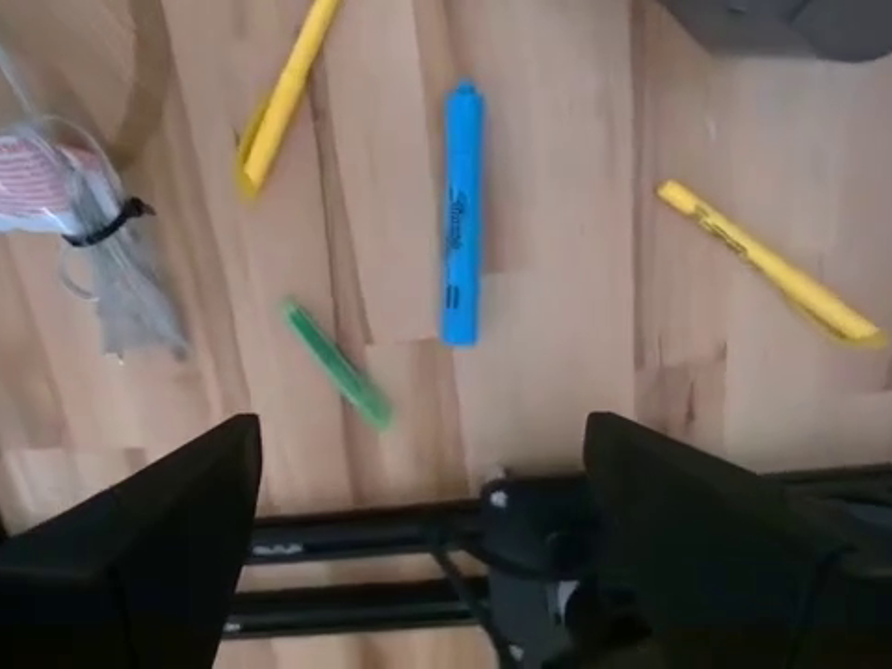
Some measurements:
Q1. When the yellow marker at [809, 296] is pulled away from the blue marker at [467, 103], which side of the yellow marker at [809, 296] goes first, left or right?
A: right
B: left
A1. A

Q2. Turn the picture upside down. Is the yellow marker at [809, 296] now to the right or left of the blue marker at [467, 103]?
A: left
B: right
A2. A

